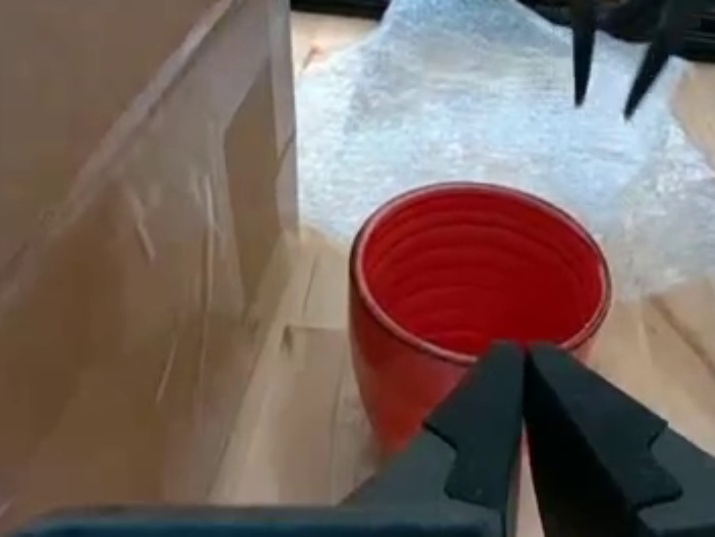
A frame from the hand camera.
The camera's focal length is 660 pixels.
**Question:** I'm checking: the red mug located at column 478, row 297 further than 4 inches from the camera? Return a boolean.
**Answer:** true

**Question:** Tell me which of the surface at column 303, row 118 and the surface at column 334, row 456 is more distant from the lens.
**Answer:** the surface at column 303, row 118

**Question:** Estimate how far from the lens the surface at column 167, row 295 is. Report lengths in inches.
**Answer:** approximately 8.2 inches

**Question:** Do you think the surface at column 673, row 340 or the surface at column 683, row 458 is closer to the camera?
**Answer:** the surface at column 683, row 458

